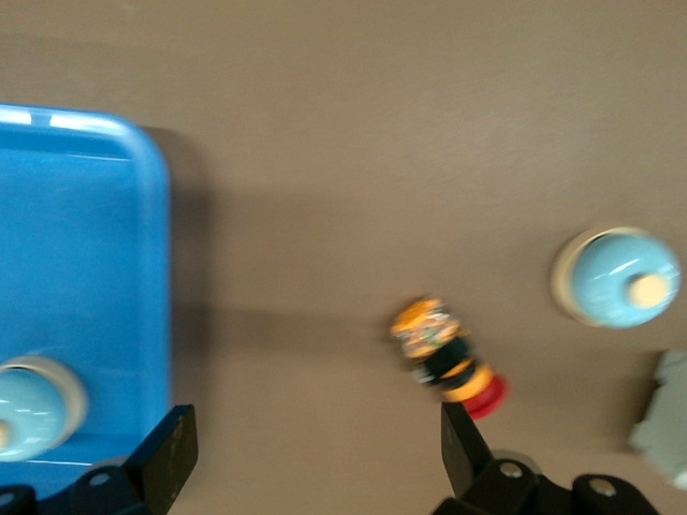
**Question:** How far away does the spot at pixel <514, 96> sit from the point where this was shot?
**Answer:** 25.2 centimetres

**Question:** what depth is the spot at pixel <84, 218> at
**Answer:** 25.9 centimetres

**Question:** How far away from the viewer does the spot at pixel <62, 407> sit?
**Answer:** 26.6 centimetres

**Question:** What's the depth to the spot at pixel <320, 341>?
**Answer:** 28.1 centimetres

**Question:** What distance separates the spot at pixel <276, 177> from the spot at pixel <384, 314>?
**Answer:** 11.4 centimetres

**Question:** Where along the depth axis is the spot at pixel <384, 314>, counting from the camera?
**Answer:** 27.8 centimetres

